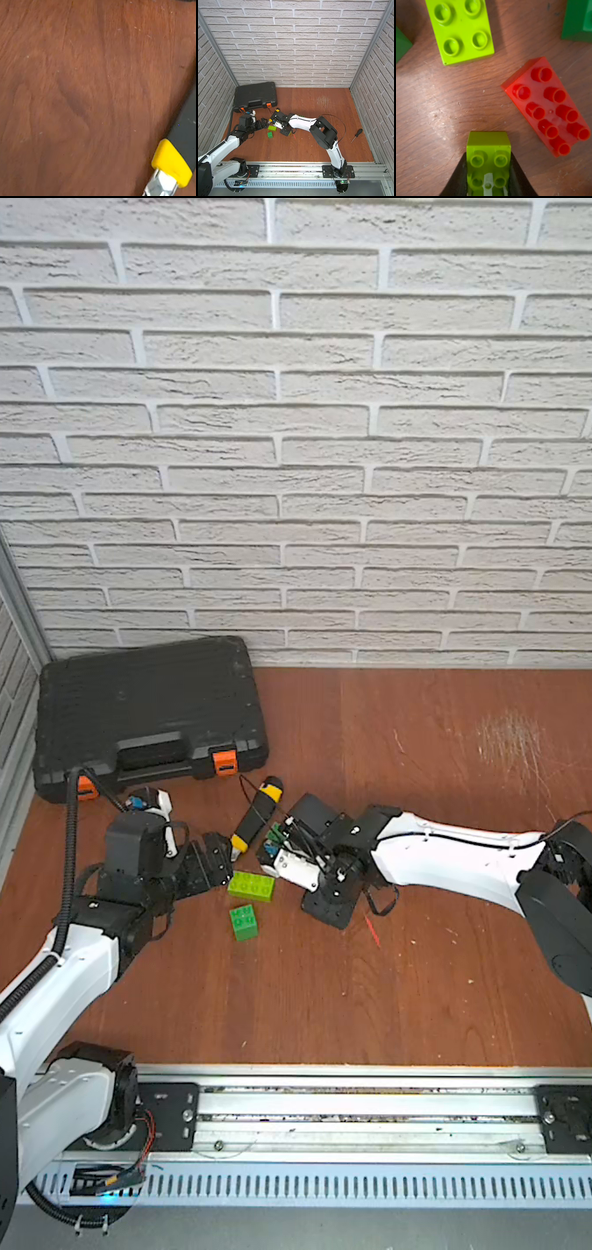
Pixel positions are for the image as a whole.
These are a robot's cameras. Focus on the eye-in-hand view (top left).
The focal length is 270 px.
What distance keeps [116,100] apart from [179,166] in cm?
6.2

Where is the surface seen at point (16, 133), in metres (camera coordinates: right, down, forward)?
(-0.046, 0.021, 0.176)

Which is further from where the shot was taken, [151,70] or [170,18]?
[170,18]

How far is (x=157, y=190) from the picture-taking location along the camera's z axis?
17.2cm

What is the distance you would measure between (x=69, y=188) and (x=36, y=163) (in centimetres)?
2.4

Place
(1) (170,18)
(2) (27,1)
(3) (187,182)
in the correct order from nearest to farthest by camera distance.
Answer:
(3) (187,182) < (2) (27,1) < (1) (170,18)

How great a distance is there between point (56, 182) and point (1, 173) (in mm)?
30

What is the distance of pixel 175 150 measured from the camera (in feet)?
0.585

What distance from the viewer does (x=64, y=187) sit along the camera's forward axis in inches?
6.75

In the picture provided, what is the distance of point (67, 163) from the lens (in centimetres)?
17.7

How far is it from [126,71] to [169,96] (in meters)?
0.038

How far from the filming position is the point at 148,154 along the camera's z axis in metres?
0.189

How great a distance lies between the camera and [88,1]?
21.8cm

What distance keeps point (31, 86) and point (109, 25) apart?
7.3 centimetres

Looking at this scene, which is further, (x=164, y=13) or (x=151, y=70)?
(x=164, y=13)

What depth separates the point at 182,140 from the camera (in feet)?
0.596

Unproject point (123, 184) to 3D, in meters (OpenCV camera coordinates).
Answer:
(0.018, 0.054, 0.179)

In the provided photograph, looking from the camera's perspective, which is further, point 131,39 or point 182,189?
point 131,39

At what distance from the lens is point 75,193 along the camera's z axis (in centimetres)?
17.1

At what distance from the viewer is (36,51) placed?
196mm

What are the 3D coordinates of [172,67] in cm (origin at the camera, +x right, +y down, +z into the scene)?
(6.2, -2.4, 21.8)

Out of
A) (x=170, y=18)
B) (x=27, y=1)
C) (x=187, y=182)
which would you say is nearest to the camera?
(x=187, y=182)
